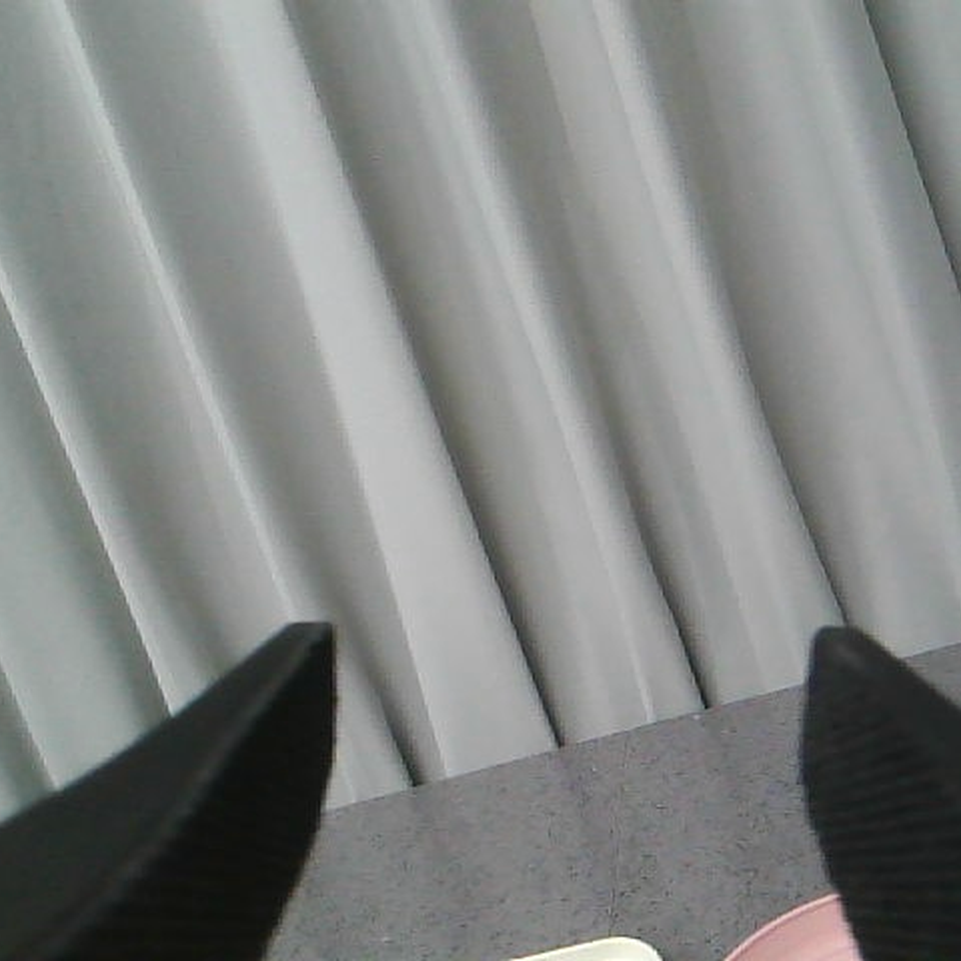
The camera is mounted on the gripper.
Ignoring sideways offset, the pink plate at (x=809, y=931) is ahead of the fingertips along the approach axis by 275 millimetres.
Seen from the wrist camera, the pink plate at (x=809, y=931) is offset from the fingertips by 119 millimetres to the right.
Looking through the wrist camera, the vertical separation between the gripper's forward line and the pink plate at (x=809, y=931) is 331 millimetres down.
